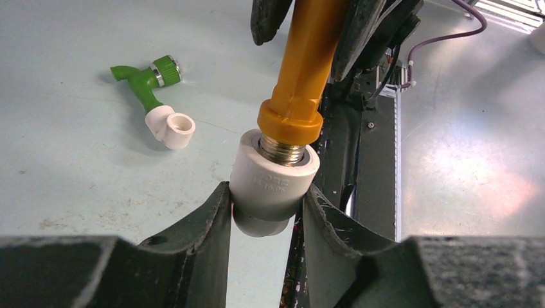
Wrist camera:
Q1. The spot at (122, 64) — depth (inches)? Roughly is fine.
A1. 16

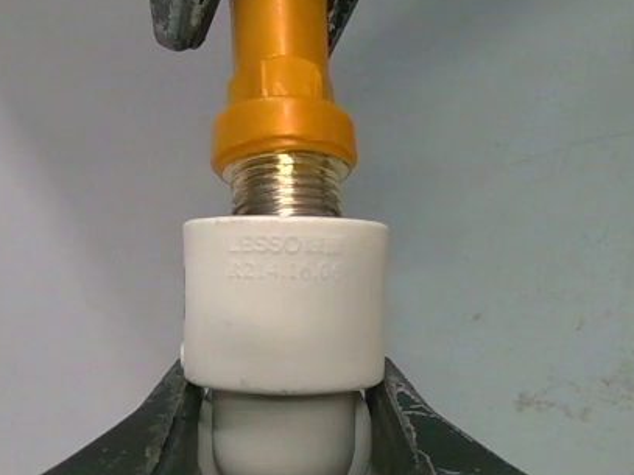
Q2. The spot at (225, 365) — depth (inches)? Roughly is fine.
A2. 4

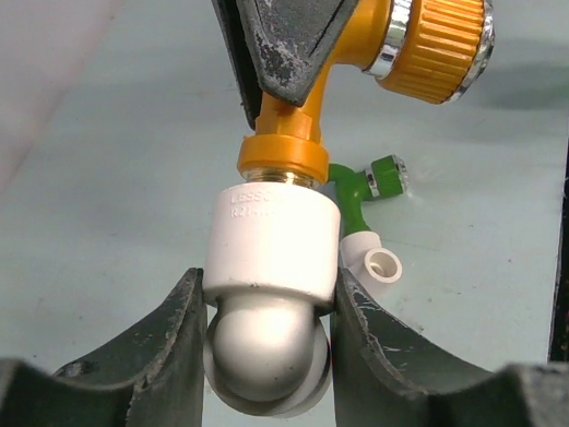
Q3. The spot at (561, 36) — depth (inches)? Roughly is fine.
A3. 20

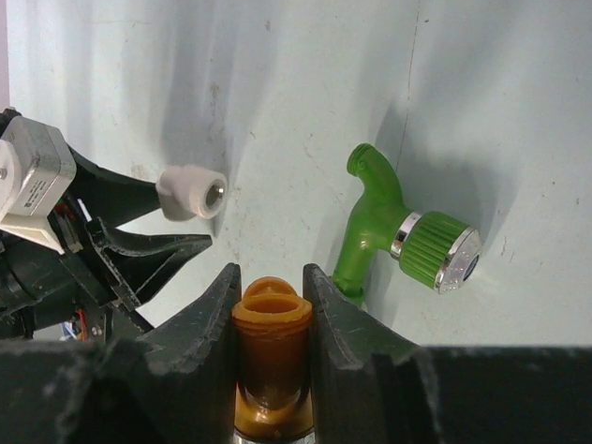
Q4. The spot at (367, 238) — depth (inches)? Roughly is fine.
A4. 9

